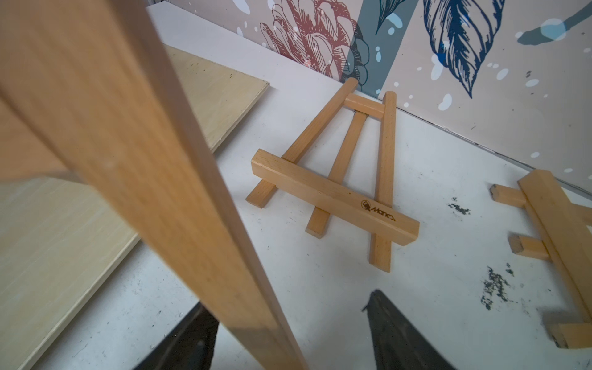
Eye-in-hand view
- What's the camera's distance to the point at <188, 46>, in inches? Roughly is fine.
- 17 inches or so.
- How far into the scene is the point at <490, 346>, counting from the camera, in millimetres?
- 204 millimetres, roughly.
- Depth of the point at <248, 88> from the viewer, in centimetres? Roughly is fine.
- That's 34 centimetres.
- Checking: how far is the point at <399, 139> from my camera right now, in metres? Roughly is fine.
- 0.34 metres.
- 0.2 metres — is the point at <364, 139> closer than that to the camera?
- no
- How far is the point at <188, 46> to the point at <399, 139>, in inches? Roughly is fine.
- Somewhere around 18 inches.
